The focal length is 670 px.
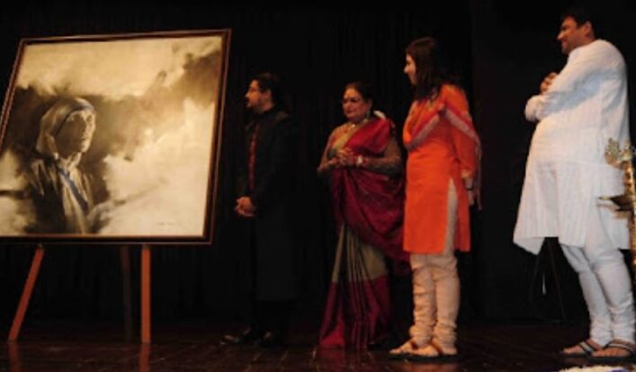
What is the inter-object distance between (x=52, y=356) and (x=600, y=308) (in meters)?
2.30

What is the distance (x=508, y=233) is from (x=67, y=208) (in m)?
3.04

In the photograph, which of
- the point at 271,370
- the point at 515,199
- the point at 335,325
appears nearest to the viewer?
the point at 271,370

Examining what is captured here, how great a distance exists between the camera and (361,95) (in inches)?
133

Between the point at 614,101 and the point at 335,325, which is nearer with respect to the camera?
the point at 614,101

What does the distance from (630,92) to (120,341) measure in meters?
3.32

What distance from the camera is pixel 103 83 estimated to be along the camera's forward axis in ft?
12.1

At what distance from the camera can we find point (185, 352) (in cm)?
305

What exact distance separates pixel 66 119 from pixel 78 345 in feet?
3.97

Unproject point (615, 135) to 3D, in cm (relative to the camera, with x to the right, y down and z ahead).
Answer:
(120, -20, 271)

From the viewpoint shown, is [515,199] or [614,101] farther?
[515,199]

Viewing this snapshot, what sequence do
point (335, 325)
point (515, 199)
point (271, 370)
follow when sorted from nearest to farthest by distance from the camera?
point (271, 370)
point (335, 325)
point (515, 199)

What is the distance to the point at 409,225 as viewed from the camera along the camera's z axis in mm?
2735

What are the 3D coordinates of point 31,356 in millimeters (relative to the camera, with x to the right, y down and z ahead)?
(-1222, 728, 2866)

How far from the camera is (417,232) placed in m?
2.69

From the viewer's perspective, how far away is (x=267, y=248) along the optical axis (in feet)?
10.9

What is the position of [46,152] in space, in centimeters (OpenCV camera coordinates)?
(-146, -18, 361)

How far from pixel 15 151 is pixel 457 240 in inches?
95.8

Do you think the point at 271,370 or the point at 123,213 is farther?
the point at 123,213

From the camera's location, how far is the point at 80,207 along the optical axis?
3.48 meters

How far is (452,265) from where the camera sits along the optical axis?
2.69m

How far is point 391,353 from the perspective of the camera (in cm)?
275

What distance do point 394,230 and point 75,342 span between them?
176 centimetres
